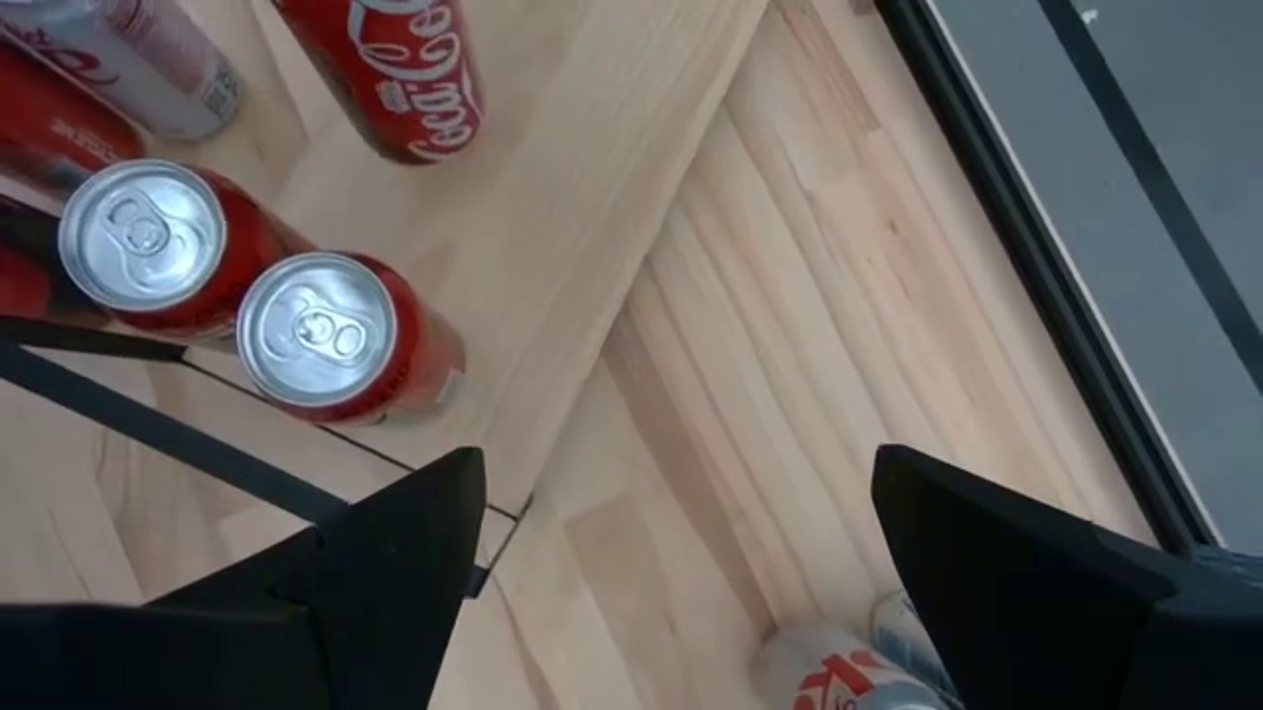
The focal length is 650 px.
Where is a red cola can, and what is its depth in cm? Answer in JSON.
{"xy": [168, 239], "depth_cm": 22.2}
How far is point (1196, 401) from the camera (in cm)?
132.2
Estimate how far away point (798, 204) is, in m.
0.420
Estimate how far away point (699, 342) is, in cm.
40.3
